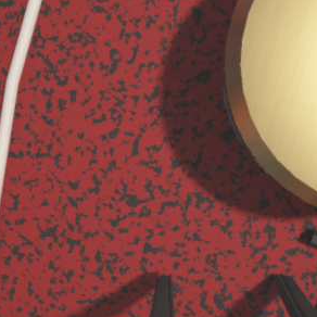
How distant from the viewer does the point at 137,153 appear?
14.2cm

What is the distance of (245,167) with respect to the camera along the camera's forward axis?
0.449 ft

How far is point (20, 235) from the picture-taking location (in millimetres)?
151

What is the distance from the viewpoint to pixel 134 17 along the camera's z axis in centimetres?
13.8

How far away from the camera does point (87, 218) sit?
0.146 m

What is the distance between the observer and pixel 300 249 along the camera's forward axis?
5.37 inches
